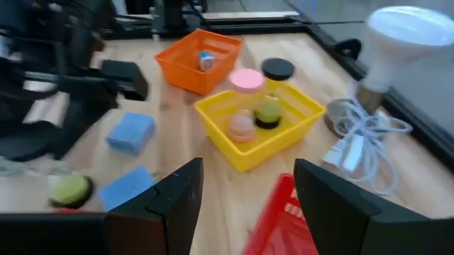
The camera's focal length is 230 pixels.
> Give the straight-line distance between the yellow basket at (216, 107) and the tool tip.
A) 0.157 m B) 0.235 m
B
